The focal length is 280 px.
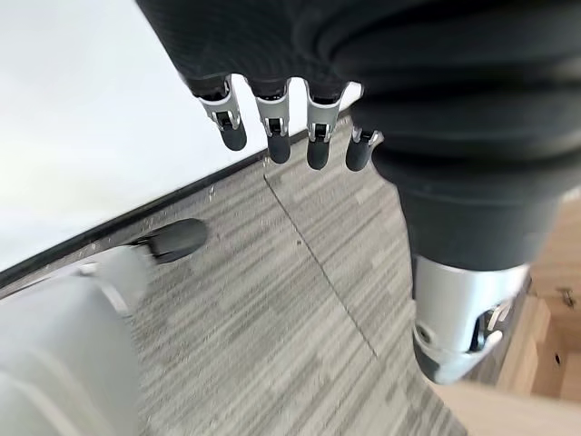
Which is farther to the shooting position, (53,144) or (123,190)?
(123,190)

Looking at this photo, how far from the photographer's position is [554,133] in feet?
0.15

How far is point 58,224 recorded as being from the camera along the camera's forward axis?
19.12 inches

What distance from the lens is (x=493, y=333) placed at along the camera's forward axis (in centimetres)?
7.2

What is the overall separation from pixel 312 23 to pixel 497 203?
0.05 m

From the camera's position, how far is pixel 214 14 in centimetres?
6.1

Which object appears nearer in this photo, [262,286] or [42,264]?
[42,264]

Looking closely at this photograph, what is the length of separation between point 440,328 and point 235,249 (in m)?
0.61

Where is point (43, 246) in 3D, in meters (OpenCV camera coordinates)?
(-0.442, 0.023, 0.499)

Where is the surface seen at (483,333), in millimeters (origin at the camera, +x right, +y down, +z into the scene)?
(47, 25, 72)

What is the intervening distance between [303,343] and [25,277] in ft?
1.81

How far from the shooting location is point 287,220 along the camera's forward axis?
75.1 cm

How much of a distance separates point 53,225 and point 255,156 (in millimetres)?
439

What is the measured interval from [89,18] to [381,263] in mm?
835

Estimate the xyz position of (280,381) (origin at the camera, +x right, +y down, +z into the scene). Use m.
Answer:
(-0.038, 0.332, 0.641)

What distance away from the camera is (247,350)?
620 mm

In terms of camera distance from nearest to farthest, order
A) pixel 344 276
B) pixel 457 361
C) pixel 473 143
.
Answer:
pixel 473 143
pixel 457 361
pixel 344 276

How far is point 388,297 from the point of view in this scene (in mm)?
878

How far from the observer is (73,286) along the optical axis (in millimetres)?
281

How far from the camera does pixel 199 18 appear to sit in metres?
0.06

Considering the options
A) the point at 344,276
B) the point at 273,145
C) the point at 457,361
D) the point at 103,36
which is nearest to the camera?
the point at 457,361

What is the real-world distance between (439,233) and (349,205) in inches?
32.83

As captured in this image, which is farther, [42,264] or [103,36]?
[42,264]
